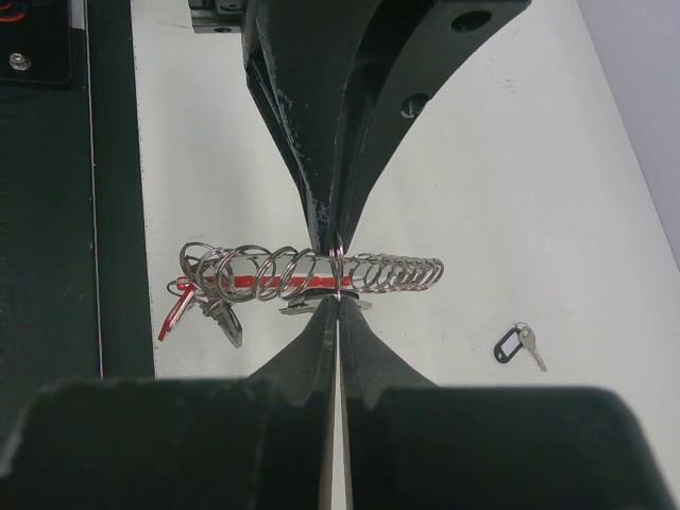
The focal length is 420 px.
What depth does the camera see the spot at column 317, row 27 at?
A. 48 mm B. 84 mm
B. 84 mm
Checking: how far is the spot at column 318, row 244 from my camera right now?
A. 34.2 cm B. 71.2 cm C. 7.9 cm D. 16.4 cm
D. 16.4 cm
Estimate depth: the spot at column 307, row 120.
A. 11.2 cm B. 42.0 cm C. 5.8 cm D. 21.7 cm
A. 11.2 cm
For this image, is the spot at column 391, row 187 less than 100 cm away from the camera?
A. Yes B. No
A. Yes
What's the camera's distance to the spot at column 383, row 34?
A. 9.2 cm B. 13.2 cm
A. 9.2 cm
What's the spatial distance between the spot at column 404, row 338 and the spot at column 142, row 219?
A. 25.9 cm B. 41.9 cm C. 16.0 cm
A. 25.9 cm
